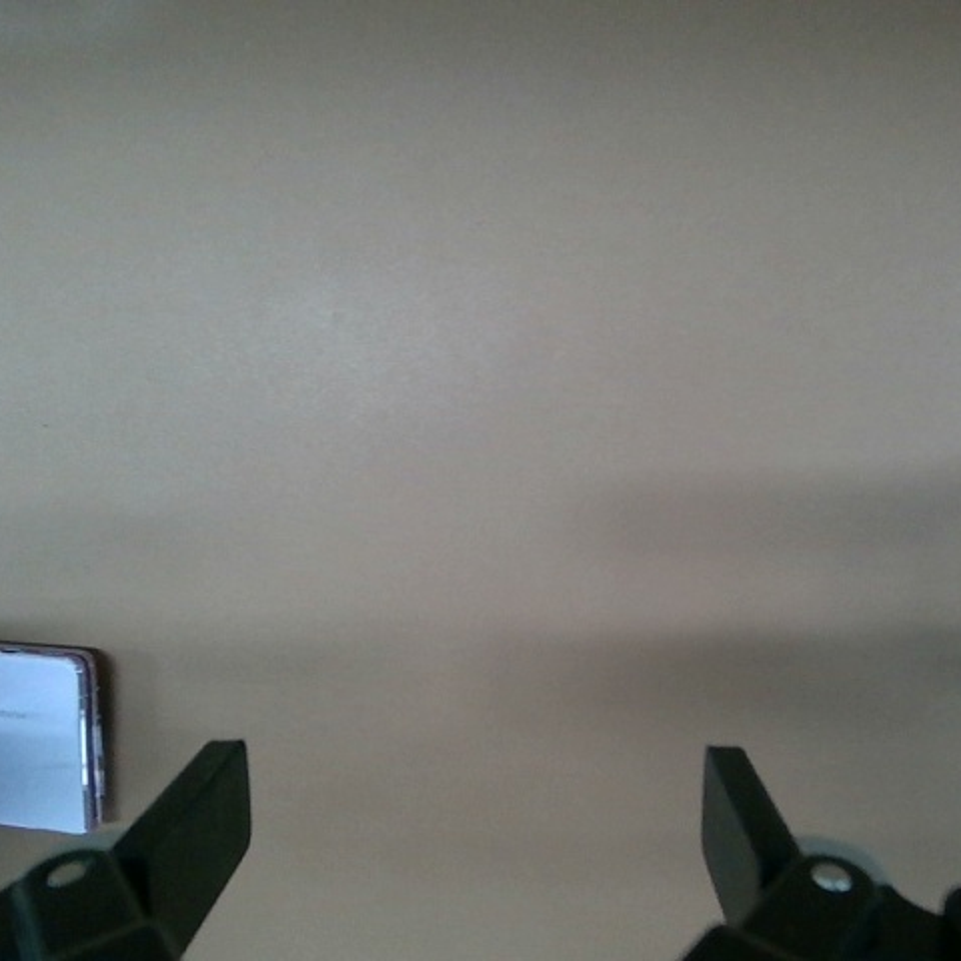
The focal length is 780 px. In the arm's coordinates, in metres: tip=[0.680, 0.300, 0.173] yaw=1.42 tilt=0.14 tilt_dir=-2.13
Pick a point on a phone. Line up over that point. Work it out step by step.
Phone: at (17, 701)
Going straight down, the gripper lands at: (558, 594)
Offset right in the picture ≈ -0.252 m
Offset up in the picture ≈ -0.049 m
Picture right, in the arm's axes = (cos(yaw), sin(yaw)) = (cos(1.42), sin(1.42)) = (0.150, 0.989)
Picture up, in the arm's axes = (-sin(yaw), cos(yaw)) = (-0.989, 0.150)
Move = offset right × picture right + offset up × picture up = -0.252 × (0.150, 0.989) + (-0.049) × (-0.989, 0.150) = (0.011, -0.257) m
New position = tip + move = (0.680, 0.300) + (0.011, -0.257) = (0.691, 0.043) m
Length of the move = √(0.011² + (-0.257)²) = 0.257 m
Lined up before the move (within 0.02 m)? 0.257 ≥ 0.02, so no
